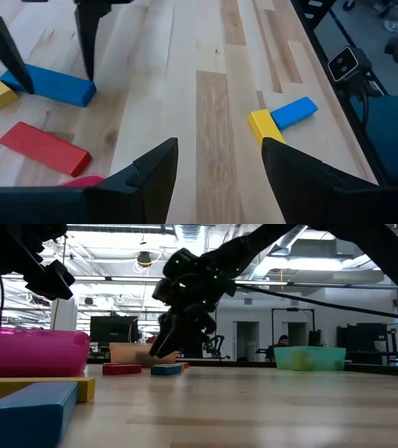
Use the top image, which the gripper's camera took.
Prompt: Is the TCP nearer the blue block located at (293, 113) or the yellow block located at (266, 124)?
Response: yellow block

